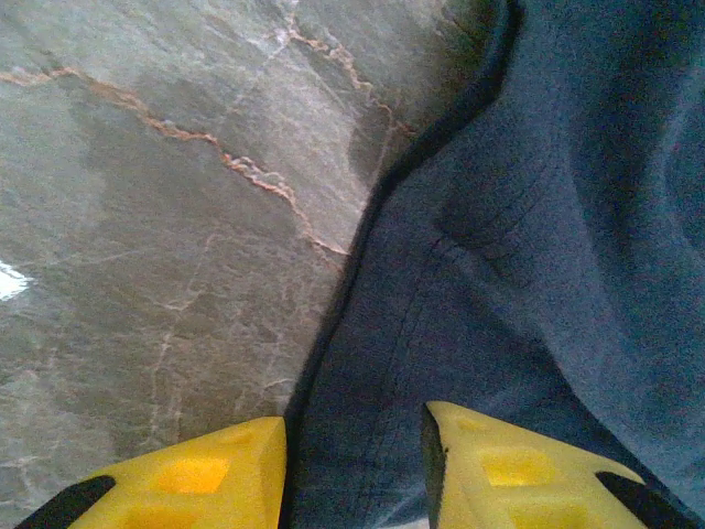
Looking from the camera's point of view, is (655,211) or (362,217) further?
(655,211)

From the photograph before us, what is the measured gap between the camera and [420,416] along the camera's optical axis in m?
0.107

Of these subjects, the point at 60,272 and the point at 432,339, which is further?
the point at 432,339

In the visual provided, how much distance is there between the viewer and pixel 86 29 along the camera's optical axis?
0.068 meters

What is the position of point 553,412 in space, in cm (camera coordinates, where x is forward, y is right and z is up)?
(12.6, 6.1, -4.3)

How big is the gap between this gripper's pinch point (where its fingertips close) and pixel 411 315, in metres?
0.028

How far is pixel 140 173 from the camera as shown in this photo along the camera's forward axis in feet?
0.250

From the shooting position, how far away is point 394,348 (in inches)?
3.98

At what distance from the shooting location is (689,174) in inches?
4.80

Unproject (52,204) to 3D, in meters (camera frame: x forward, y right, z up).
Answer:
(0.073, -0.050, 0.010)

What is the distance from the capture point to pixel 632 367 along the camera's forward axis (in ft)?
0.430

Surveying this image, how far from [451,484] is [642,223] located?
0.090m

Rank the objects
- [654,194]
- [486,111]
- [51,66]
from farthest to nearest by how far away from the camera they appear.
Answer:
[654,194] → [486,111] → [51,66]

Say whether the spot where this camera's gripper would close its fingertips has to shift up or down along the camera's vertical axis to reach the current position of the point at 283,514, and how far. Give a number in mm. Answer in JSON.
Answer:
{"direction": "down", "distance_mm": 23}

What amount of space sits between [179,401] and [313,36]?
0.077m

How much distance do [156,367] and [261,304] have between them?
2.4 cm

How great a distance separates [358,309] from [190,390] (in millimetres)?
39

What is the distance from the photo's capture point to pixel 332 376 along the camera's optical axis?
0.325ft

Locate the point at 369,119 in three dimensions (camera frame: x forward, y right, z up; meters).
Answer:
(0.087, 0.005, 0.029)

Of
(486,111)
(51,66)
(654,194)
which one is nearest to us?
(51,66)

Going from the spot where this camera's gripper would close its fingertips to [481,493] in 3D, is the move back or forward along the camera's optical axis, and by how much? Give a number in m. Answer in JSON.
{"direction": "back", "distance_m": 0.035}

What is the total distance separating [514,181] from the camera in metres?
0.095

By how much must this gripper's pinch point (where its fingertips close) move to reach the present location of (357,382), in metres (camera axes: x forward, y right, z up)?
(0.007, 0.001, 0.007)

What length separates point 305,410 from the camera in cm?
10.0

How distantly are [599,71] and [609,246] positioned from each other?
0.046 m

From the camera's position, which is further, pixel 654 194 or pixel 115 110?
pixel 654 194
